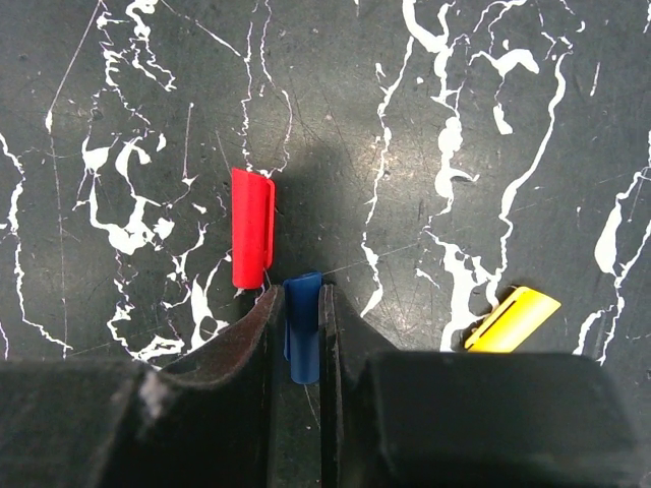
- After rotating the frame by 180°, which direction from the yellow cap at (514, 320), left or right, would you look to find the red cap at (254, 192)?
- Right.
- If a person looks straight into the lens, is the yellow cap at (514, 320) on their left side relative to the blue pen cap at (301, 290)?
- Yes.
